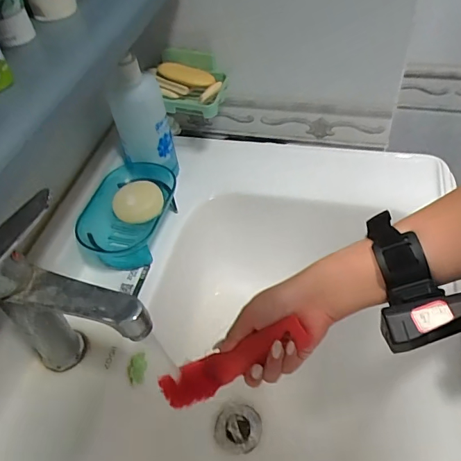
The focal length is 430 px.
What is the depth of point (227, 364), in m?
0.40
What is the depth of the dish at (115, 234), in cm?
57.3
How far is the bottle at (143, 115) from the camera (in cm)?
56.9
